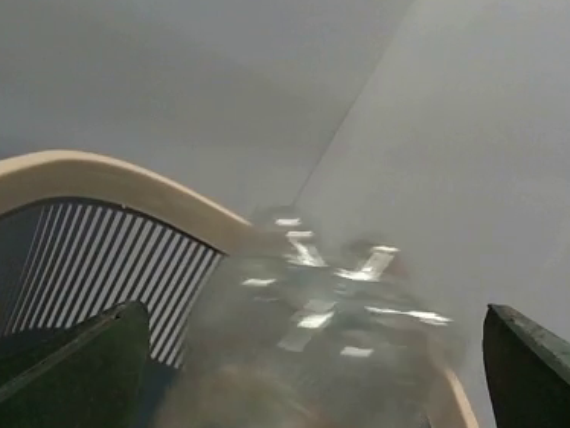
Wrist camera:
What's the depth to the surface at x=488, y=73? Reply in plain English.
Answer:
53.8 cm from the camera.
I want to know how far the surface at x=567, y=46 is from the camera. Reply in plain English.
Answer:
The depth is 50.1 cm.
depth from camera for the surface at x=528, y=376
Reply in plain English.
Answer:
It's 10.9 cm away.
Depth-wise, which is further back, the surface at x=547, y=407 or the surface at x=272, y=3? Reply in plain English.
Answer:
The surface at x=272, y=3 lies farther out.
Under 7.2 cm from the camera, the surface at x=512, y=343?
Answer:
Nope.
